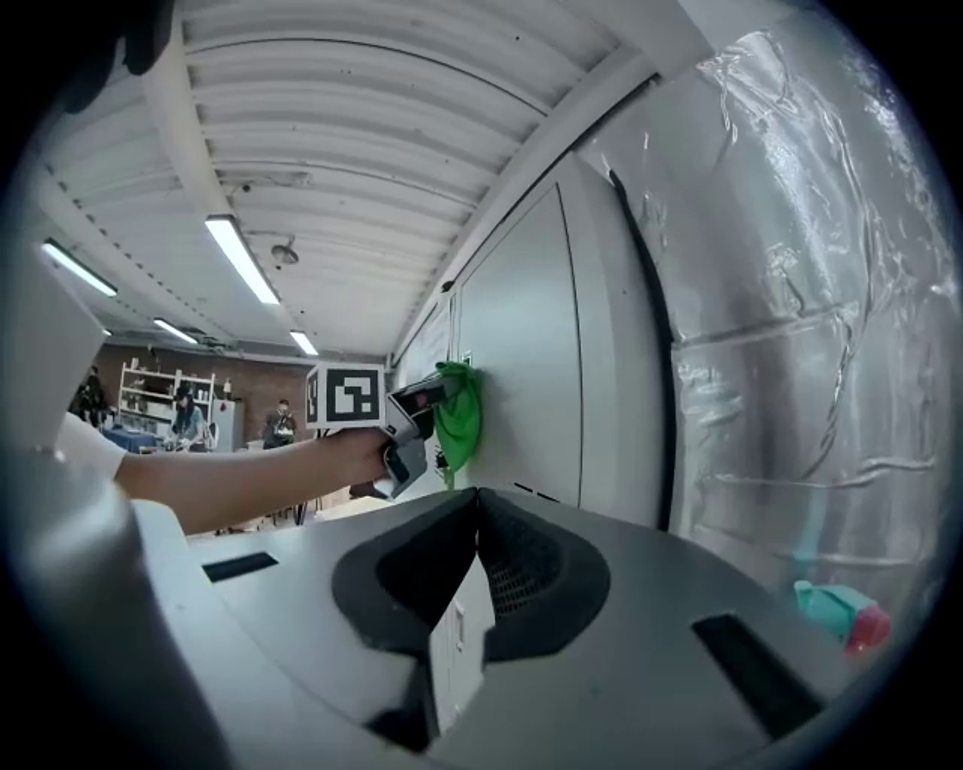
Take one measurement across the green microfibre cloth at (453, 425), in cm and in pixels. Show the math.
True size ≈ 6.4 cm
Endpoints: (435, 425), (480, 425)
Size in the image = 480 − 435 = 45 px
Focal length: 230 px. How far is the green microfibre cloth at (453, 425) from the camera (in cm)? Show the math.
Depth = focal length × true size / size in the image = 230 × 6.4 / 45 = 32.7 cm
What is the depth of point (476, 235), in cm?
133.6
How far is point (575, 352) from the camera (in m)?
0.18
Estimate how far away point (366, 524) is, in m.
0.07
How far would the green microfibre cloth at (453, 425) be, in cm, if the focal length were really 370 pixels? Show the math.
Depth = focal length × true size / size in the image = 370 × 6.4 / 45 = 52.6 cm
